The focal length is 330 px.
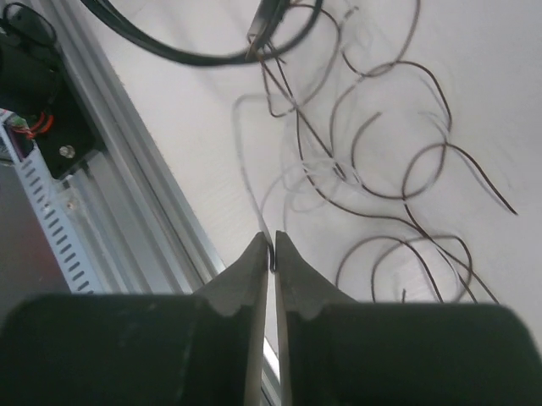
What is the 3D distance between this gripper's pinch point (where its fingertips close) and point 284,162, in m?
0.148

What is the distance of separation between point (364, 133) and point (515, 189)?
116 millimetres

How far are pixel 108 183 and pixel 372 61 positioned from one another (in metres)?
0.276

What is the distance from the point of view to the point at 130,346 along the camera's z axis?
0.031 meters

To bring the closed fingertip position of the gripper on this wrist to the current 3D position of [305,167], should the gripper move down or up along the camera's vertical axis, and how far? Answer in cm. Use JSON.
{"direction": "up", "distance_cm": 5.2}

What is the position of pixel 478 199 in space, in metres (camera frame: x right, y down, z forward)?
(0.153, -0.006, 0.242)

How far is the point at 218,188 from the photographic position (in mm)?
303

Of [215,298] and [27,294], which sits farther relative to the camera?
[27,294]

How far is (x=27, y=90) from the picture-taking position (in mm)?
318

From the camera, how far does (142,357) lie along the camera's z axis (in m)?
0.031

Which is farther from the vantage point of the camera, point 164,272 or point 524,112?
point 164,272

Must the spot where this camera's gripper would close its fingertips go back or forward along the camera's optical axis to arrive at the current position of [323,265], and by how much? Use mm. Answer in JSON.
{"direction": "forward", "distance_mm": 123}

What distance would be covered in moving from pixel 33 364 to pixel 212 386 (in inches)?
0.83

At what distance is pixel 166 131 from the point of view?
0.322 meters

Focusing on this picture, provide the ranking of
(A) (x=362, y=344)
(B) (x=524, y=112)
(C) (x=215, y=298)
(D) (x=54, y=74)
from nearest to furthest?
1. (A) (x=362, y=344)
2. (C) (x=215, y=298)
3. (B) (x=524, y=112)
4. (D) (x=54, y=74)

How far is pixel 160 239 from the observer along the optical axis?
31.8cm

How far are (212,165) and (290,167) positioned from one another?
7.4cm

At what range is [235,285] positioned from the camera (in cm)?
8.8

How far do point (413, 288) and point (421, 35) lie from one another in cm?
19.9

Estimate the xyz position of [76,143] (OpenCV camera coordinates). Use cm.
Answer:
(-20.3, -6.7, 34.1)

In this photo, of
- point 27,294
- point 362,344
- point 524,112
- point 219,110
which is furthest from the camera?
point 27,294

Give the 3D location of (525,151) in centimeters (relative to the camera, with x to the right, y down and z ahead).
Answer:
(18.2, -4.0, 23.5)

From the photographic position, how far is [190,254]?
30.9 centimetres

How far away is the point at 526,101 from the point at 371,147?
0.112 meters

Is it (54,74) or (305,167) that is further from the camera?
(54,74)

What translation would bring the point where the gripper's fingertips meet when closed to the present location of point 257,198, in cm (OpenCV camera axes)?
(-1.2, -2.6, 14.2)

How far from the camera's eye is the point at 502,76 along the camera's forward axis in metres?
0.241
